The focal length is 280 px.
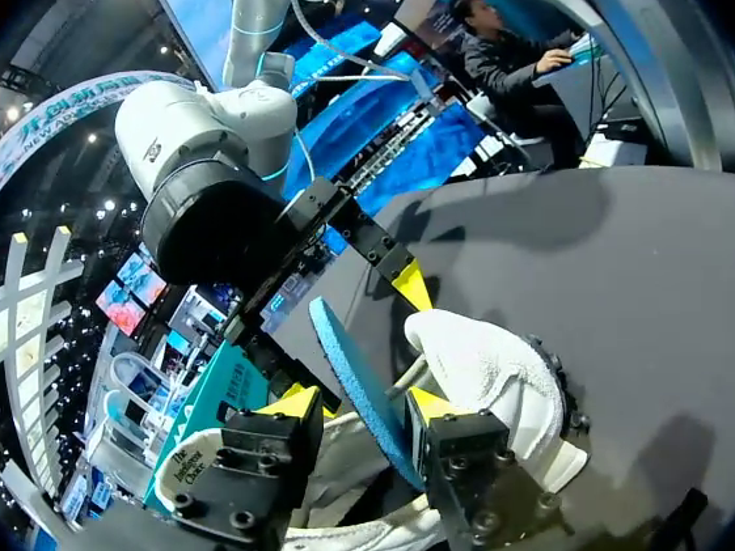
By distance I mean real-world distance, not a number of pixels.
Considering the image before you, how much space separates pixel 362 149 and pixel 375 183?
359 millimetres

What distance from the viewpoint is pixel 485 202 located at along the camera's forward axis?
0.39m

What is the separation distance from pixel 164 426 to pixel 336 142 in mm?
5287

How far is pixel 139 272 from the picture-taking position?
4193 millimetres

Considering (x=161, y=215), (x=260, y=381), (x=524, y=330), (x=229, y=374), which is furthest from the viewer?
(x=260, y=381)

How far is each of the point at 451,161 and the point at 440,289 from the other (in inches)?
91.09

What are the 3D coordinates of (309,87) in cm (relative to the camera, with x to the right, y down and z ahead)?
(-52.0, -166.9, 200.0)

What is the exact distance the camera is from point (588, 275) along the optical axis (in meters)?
0.17

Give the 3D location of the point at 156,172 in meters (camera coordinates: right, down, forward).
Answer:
(-0.149, -0.075, 0.143)

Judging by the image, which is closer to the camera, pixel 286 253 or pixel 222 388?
pixel 286 253

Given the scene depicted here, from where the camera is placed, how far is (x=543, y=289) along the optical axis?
0.20m

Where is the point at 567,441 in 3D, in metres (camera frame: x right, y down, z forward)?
(0.118, 0.097, 0.109)

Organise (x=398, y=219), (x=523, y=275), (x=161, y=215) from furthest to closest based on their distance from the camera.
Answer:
1. (x=398, y=219)
2. (x=523, y=275)
3. (x=161, y=215)

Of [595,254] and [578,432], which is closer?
[578,432]

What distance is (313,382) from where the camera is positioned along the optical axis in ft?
0.58

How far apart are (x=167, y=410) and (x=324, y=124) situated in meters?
5.16

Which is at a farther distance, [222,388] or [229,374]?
[229,374]

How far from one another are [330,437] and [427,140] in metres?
2.55

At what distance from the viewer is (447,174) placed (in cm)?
230.7

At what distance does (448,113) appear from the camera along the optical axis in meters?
2.14

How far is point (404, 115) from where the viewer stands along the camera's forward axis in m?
2.33

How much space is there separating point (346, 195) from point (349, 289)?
44.6cm

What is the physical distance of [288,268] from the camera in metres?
0.18
